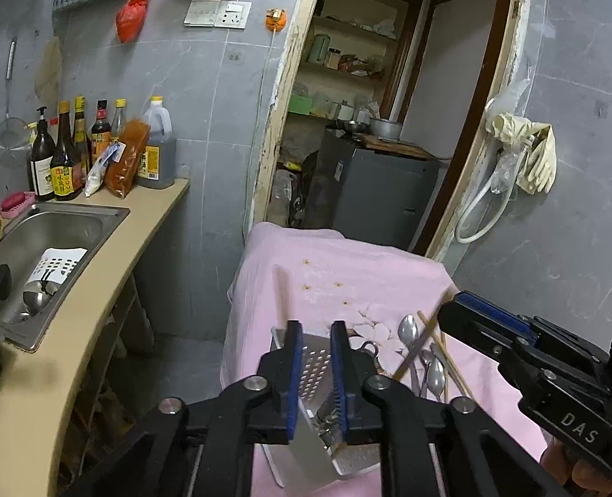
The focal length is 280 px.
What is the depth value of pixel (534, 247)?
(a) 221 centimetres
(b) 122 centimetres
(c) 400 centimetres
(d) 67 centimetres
(d)
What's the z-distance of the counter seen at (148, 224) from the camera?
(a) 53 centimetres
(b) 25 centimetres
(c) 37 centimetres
(a)
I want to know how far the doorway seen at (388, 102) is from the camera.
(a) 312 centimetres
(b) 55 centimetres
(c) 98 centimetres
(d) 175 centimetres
(d)
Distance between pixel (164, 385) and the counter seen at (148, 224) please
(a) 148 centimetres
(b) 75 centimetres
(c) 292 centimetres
(b)
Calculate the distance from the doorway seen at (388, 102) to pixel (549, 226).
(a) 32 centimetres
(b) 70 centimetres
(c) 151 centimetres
(c)
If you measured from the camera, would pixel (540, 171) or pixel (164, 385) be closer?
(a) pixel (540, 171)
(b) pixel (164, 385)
(a)
